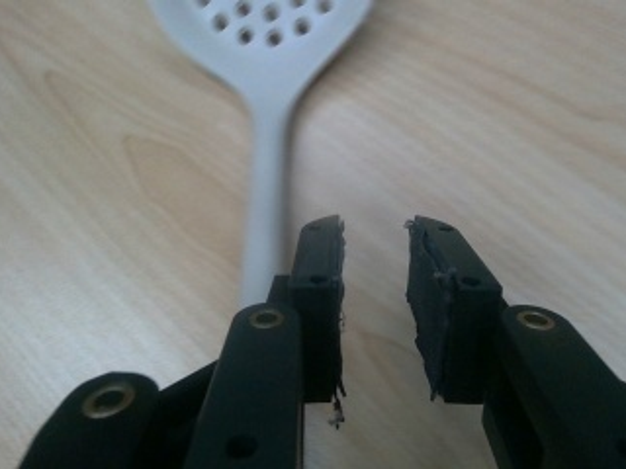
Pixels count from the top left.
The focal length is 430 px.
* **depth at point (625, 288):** 14 cm.
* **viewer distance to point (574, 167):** 16 cm.
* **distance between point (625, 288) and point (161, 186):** 17 cm.
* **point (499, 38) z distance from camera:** 19 cm.
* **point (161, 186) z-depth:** 17 cm.
